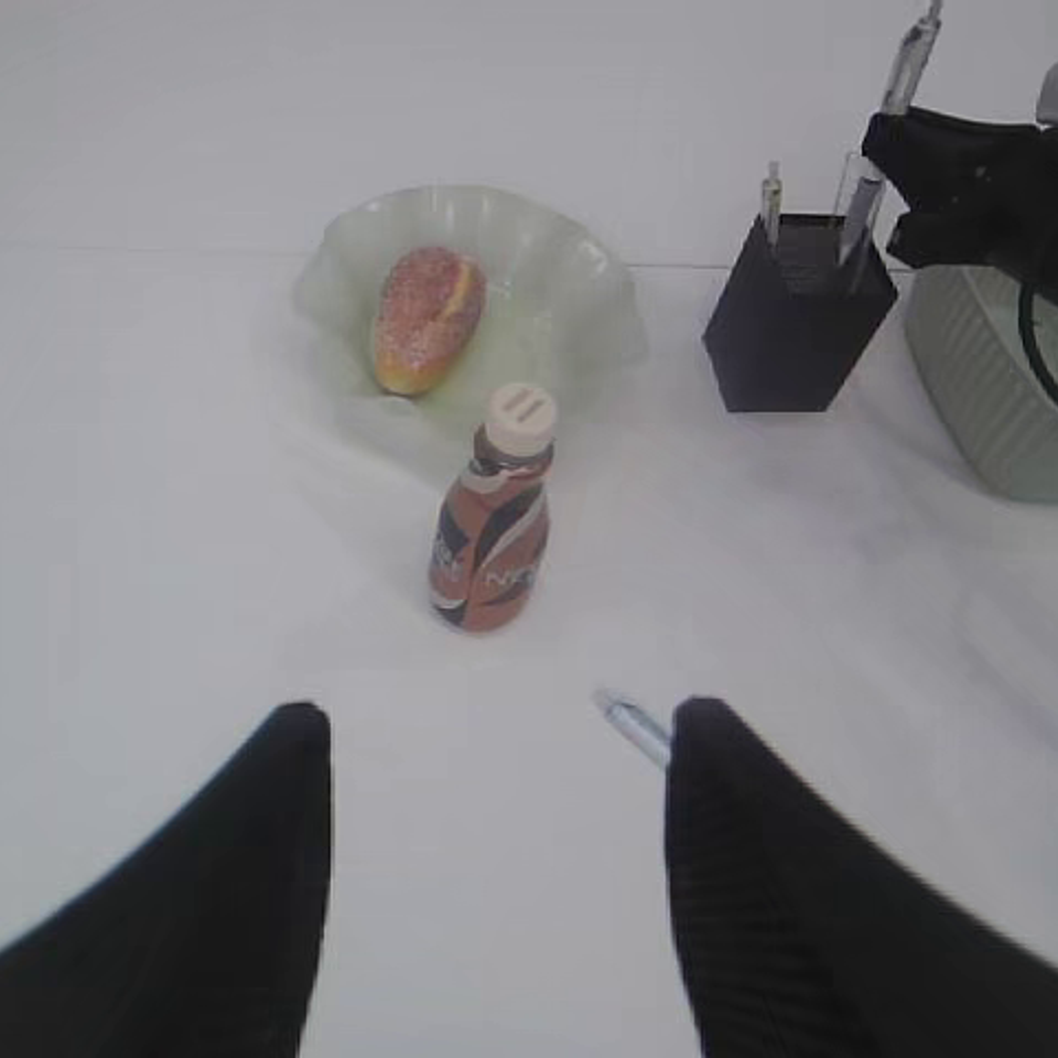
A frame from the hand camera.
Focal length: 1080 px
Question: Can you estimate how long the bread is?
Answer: 9.6 cm

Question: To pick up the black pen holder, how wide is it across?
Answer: 9.3 cm

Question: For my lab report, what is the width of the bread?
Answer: 5.9 cm

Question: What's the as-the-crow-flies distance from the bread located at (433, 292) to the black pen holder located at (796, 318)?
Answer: 21.8 cm

